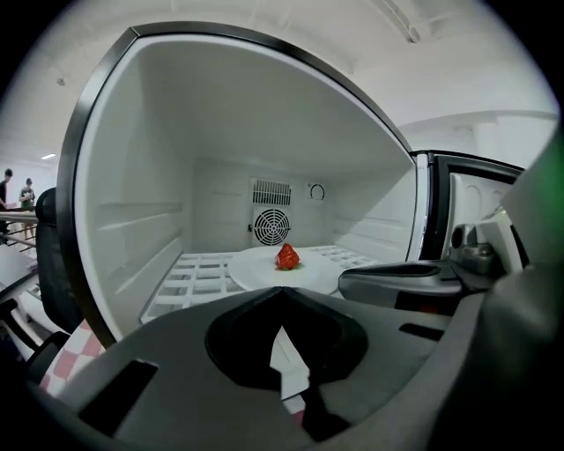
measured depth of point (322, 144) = 0.163 m.
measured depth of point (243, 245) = 0.270 m.
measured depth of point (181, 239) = 0.193 m.
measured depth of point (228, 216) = 0.250 m.
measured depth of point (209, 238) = 0.239 m.
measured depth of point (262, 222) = 0.272 m.
